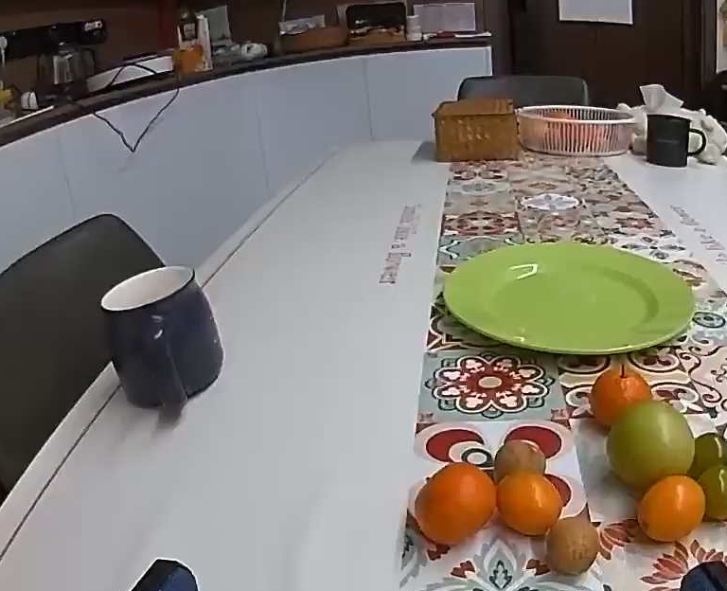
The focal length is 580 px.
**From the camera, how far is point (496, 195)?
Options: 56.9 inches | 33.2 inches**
33.2 inches

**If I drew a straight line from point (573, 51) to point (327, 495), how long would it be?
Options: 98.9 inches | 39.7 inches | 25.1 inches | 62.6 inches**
98.9 inches

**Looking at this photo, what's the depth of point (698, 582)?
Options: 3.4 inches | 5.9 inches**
3.4 inches

